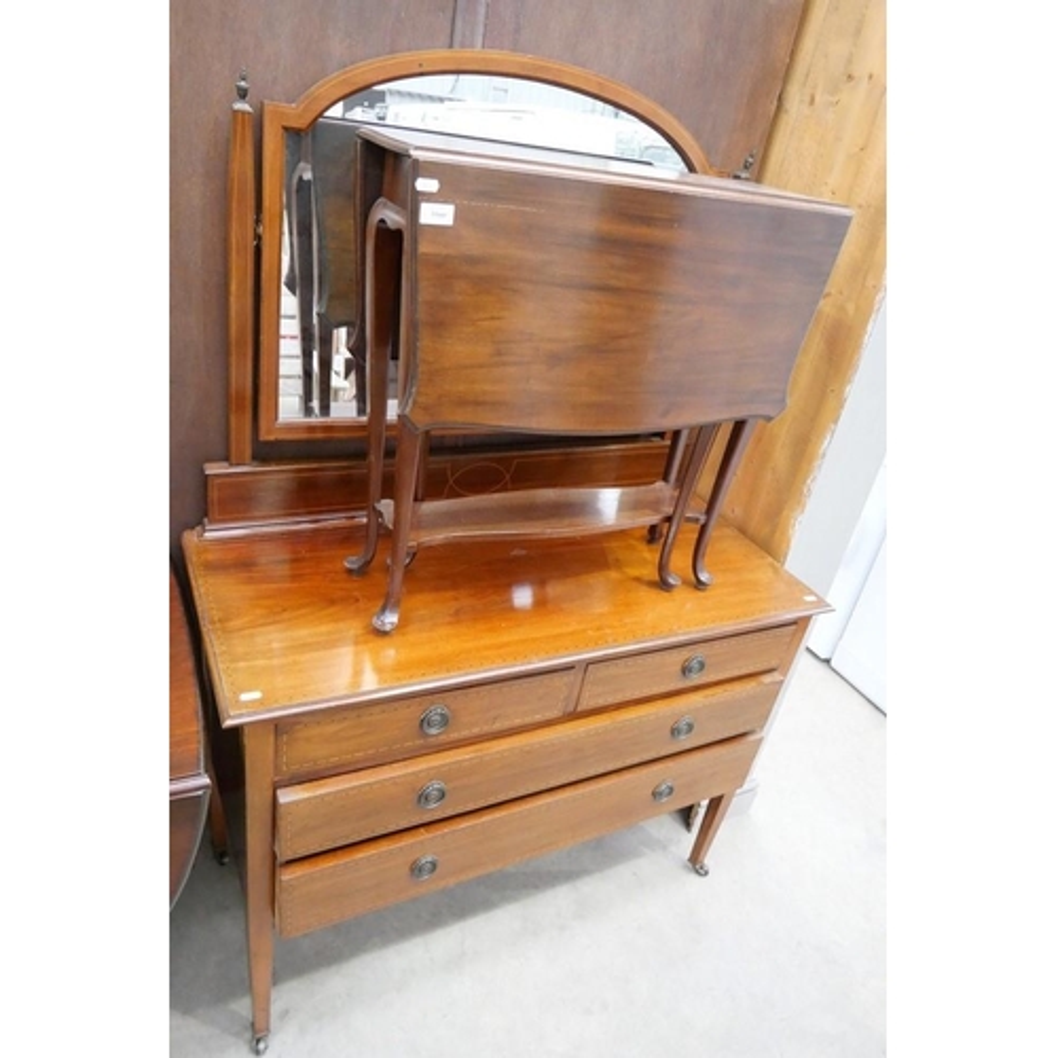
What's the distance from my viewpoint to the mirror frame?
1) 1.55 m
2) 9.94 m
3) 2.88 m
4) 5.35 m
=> 1) 1.55 m
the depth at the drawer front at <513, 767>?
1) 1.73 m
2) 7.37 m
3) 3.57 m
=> 1) 1.73 m
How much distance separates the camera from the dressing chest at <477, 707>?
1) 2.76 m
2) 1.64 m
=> 2) 1.64 m
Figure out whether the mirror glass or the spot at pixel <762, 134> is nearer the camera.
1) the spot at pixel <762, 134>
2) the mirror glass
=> 2) the mirror glass
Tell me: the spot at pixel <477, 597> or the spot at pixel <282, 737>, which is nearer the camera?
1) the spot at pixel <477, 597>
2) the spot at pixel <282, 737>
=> 2) the spot at pixel <282, 737>
